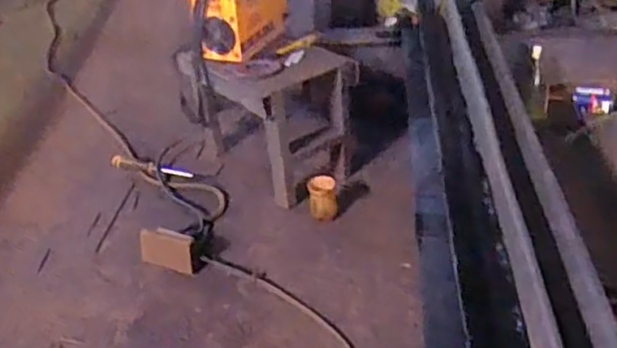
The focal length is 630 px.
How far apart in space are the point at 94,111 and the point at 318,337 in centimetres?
111.2

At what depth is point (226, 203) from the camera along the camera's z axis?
1440mm

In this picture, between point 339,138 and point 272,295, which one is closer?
point 272,295

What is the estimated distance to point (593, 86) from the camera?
1642 mm

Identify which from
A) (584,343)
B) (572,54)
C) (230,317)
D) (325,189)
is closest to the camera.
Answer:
(584,343)

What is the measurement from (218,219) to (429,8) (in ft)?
2.263

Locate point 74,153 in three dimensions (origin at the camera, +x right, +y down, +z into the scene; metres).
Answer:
(-0.612, -0.054, 1.655)

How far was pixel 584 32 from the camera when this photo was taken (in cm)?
162.6

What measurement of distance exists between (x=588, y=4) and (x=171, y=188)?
1.284m

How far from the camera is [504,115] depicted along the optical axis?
1.112 m

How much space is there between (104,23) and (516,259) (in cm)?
211.6

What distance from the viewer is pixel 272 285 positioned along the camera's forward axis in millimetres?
1210

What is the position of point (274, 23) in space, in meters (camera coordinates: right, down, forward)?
(-0.077, -0.344, 1.449)

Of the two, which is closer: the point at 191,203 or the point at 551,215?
the point at 551,215

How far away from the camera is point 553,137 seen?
4.961ft

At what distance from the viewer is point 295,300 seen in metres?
1.167

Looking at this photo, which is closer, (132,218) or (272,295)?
(272,295)

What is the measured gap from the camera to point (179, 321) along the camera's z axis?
45.46 inches

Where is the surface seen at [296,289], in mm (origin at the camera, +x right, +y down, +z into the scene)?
(-22, 219, 1206)

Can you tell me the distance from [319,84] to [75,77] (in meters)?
1.135

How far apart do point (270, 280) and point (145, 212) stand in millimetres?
389

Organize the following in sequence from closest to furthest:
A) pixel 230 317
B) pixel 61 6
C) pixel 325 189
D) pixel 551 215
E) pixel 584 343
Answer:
pixel 584 343
pixel 551 215
pixel 230 317
pixel 325 189
pixel 61 6

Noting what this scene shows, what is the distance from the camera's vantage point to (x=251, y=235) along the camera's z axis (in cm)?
134.7
